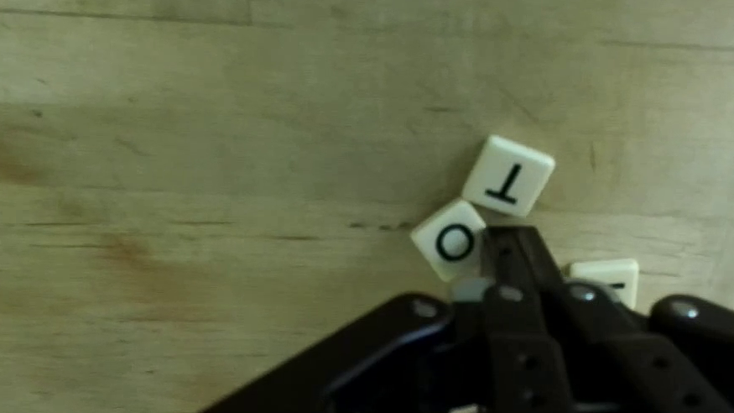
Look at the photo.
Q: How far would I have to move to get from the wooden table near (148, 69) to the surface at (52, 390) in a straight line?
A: 124 millimeters.
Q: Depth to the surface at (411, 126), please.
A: 157 millimeters.
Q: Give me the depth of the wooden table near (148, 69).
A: 154 millimeters.
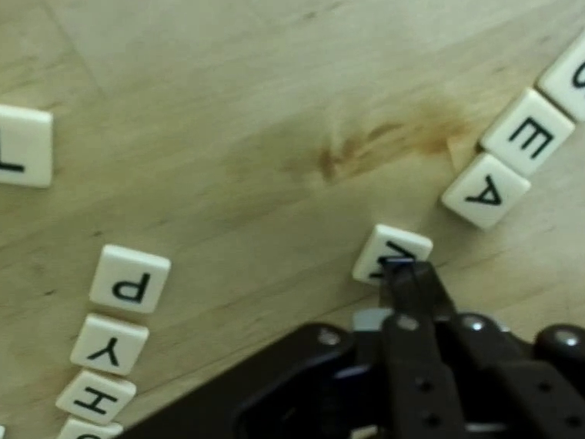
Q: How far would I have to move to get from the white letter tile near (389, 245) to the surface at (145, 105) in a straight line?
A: 79 millimeters.
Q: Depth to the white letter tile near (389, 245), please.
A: 167 millimeters.
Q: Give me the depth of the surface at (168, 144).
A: 144 millimeters.
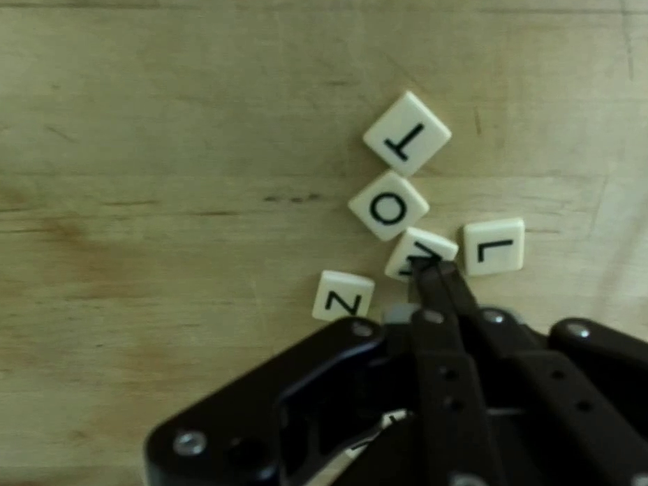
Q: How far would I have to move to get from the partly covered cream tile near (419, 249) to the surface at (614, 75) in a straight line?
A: 74 millimeters.
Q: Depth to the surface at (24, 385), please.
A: 204 millimeters.
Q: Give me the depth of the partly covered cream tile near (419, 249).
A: 165 millimeters.
